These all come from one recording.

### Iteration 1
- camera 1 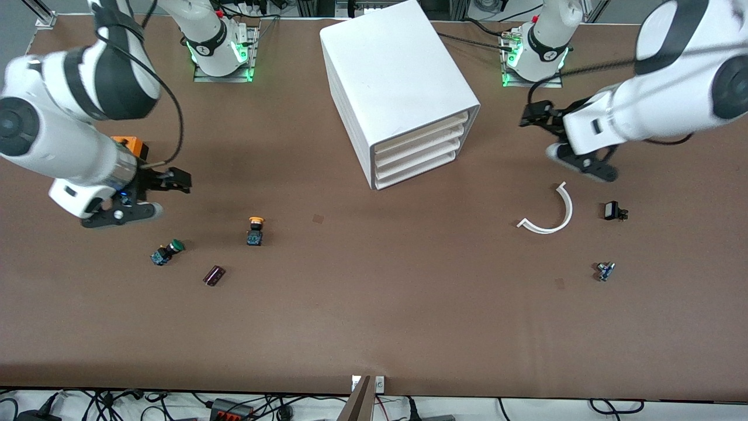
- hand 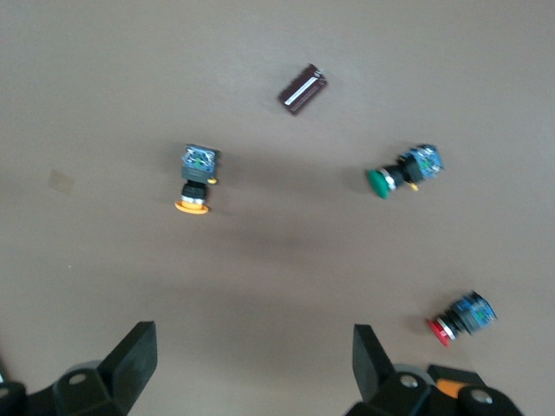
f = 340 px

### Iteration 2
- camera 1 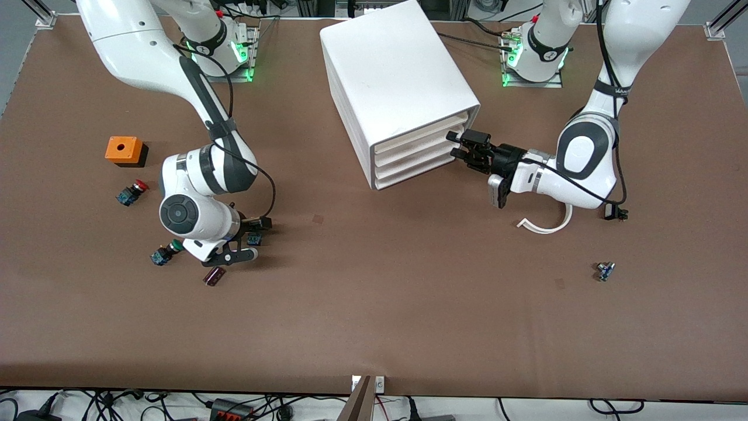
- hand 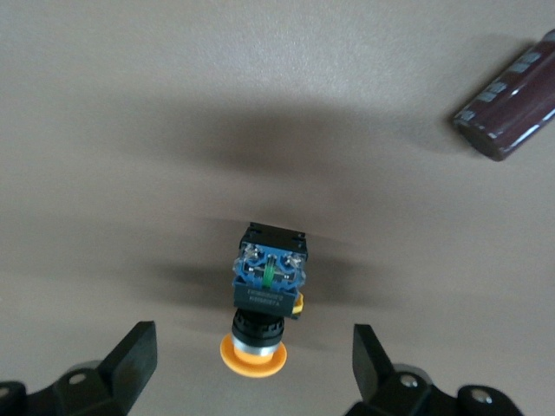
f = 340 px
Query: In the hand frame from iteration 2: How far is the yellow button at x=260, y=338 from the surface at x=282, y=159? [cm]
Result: 9.6 cm
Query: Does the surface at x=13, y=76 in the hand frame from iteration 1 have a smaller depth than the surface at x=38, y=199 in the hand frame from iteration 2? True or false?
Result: False
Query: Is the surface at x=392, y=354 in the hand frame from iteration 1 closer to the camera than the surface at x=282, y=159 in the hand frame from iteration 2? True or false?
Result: False
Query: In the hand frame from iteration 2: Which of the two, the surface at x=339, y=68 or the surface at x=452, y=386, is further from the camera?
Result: The surface at x=452, y=386
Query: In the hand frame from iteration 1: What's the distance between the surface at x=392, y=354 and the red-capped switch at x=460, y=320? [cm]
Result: 10.7 cm
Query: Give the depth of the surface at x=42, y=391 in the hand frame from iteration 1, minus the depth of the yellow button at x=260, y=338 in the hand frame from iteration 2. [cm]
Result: -7.1 cm
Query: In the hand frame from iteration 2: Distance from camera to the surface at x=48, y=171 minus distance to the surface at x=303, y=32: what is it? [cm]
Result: 2.8 cm
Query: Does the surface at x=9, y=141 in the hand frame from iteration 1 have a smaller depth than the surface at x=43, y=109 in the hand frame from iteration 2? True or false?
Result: False
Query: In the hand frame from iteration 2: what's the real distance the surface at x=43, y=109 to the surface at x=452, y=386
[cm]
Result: 29.5 cm
